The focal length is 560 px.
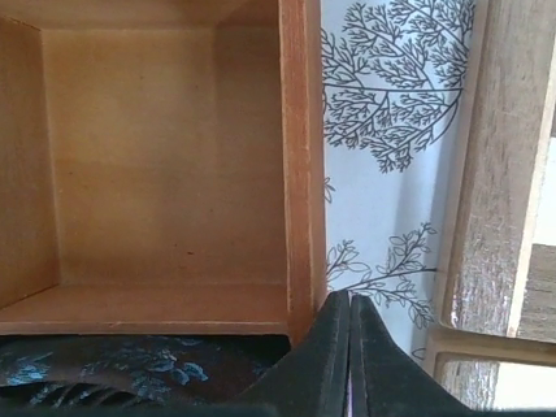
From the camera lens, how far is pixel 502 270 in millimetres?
149

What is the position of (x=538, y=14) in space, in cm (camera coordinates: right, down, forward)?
(7.0, -5.2, 14.3)

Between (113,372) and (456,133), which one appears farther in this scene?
(456,133)

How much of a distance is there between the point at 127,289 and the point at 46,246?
0.03 meters

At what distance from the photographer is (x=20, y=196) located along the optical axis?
172 millimetres

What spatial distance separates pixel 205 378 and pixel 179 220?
0.07 m

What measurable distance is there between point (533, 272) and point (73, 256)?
5.59 inches

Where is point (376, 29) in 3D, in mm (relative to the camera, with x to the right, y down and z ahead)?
(31, -56, 174)

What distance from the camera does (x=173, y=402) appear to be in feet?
0.39

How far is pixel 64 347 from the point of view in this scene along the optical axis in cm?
13.7

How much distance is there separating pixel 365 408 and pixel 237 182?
113mm

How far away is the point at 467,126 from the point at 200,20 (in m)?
0.08

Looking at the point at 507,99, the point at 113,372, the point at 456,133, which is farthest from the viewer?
the point at 456,133

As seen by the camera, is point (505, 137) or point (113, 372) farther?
point (505, 137)

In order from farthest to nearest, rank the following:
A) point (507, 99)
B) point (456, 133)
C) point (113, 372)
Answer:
point (456, 133) > point (507, 99) > point (113, 372)

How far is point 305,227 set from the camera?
129mm

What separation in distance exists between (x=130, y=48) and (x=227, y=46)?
1.18 inches

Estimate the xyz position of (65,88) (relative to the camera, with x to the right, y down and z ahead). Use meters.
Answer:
(-0.064, -0.037, 0.185)

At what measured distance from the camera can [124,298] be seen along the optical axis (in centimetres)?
16.5

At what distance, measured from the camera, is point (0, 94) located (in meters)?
0.17

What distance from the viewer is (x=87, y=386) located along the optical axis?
0.13m

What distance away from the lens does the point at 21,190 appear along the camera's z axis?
173 mm

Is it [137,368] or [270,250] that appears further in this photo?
[270,250]
